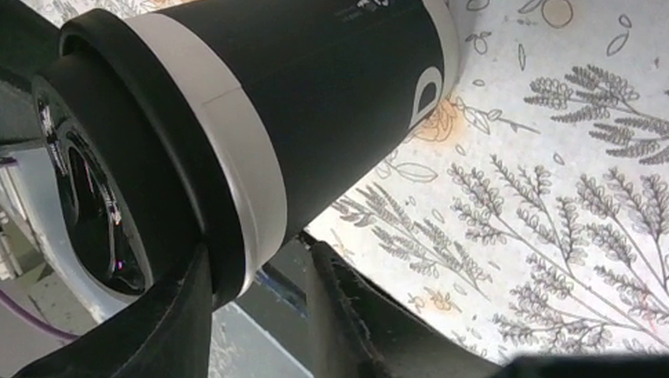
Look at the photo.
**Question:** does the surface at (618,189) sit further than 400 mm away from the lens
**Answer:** No

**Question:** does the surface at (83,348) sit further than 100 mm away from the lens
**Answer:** No

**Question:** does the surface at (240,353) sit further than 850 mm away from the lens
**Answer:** No

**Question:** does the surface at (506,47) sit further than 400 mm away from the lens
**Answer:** No

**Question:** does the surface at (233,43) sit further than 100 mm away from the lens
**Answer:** Yes

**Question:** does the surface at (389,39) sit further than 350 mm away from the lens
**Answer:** No

